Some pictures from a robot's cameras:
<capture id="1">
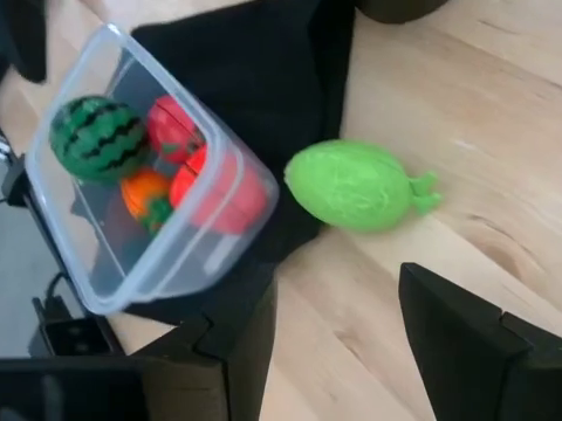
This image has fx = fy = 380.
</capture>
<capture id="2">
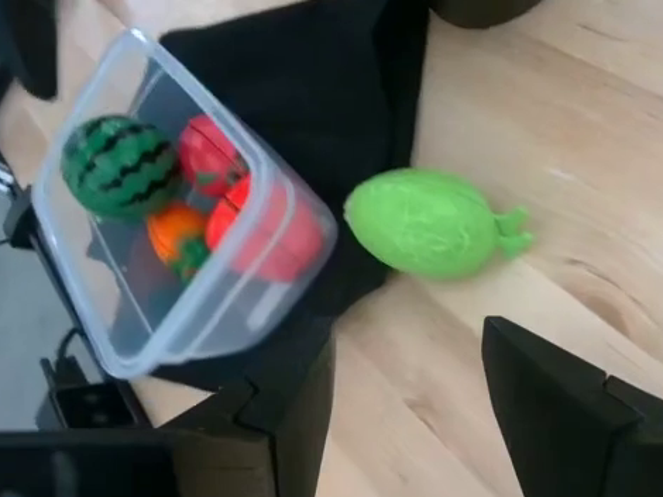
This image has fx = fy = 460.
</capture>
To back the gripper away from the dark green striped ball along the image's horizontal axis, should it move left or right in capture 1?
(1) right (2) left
1
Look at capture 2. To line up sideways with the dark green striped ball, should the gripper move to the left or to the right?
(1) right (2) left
2
